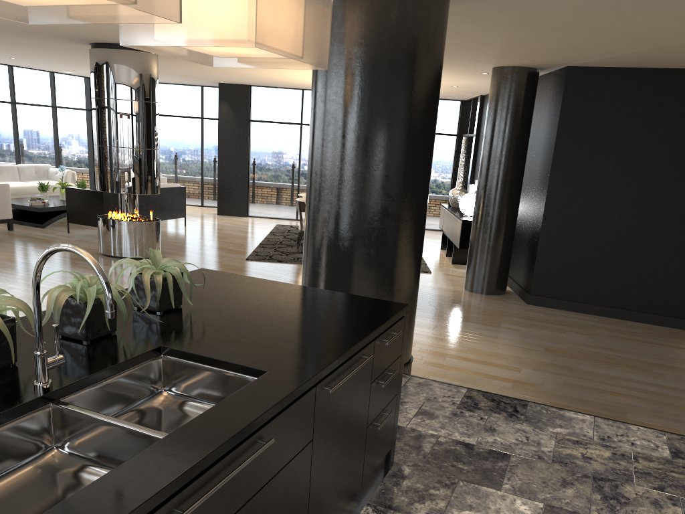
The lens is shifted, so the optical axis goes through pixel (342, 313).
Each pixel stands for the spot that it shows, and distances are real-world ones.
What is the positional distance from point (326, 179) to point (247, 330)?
1827 mm

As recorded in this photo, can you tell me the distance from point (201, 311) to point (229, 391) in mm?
585

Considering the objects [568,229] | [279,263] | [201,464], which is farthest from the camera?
[279,263]

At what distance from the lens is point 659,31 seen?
4490mm

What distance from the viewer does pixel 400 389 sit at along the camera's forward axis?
2.87 metres

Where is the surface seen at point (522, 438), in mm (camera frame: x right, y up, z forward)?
(1033, -713, 3384)

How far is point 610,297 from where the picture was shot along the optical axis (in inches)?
271

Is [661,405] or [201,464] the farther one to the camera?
[661,405]

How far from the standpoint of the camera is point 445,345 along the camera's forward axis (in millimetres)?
5565

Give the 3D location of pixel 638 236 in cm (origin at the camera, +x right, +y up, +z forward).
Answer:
(332, 86, 663)

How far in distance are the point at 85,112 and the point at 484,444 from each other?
43.7ft

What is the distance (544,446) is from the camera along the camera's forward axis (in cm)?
331

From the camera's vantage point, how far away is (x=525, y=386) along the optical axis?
15.5 ft

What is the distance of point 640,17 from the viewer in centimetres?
409

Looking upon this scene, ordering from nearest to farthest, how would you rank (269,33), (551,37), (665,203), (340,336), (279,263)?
1. (269,33)
2. (340,336)
3. (551,37)
4. (665,203)
5. (279,263)

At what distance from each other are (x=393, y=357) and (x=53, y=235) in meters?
8.41

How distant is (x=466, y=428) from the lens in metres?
3.45

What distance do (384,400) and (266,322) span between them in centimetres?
68

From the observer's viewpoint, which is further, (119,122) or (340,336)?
(119,122)

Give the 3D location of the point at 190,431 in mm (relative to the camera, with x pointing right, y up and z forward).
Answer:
(-375, -291, 1463)

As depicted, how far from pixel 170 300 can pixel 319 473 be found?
0.94 meters

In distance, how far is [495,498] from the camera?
2.77 m
